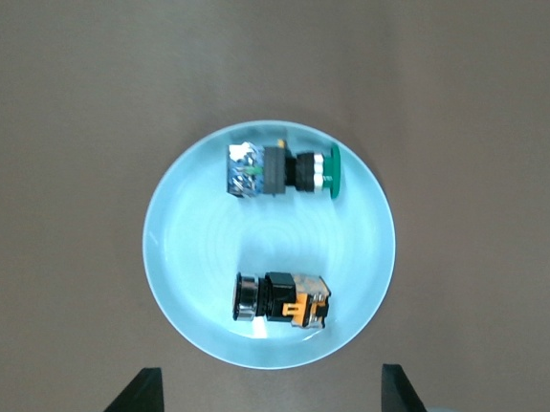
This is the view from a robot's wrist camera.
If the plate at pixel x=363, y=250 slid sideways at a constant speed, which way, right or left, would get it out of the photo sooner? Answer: right
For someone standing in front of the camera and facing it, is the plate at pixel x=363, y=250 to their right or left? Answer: left
